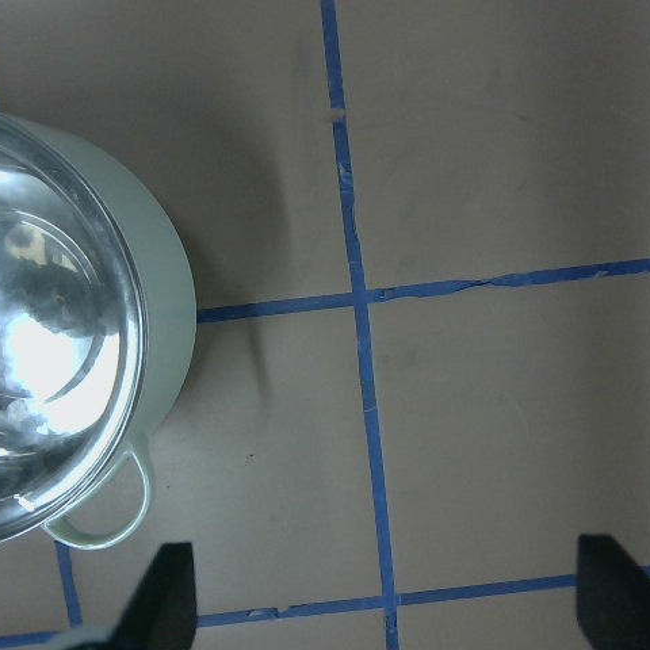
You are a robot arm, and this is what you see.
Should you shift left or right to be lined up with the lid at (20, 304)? Left.
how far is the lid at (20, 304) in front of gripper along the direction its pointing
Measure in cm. Approximately 25.7 centimetres.
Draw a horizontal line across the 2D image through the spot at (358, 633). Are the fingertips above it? Yes.
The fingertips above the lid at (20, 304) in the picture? No.
